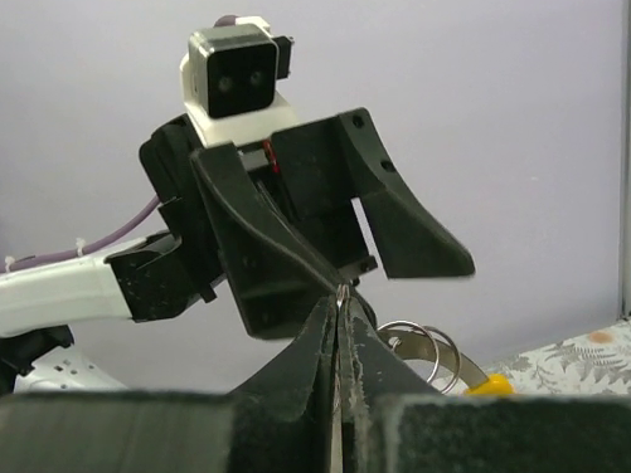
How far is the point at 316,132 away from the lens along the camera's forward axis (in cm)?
27.8

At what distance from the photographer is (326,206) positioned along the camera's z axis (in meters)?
0.28

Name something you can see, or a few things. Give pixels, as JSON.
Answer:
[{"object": "keyring", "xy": [394, 342]}]

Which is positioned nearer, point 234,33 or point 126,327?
point 234,33

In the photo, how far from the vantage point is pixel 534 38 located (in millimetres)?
752

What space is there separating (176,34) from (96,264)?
0.39 meters

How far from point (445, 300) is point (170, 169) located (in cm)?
60.2

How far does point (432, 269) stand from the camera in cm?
24.0

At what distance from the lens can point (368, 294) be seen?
0.79m

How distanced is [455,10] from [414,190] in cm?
27.0

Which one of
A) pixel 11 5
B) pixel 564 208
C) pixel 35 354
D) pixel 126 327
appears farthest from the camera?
pixel 564 208

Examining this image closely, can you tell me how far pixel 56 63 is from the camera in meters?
0.63

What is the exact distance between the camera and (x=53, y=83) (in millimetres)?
634

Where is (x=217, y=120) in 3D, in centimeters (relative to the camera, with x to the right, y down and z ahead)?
(-5.3, -6.4, 27.5)

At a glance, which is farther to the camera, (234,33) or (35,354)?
(35,354)

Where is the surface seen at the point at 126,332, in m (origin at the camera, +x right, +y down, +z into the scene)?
(-0.275, 0.141, 0.729)

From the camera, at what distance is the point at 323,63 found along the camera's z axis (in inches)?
27.45

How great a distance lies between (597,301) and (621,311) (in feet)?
0.21
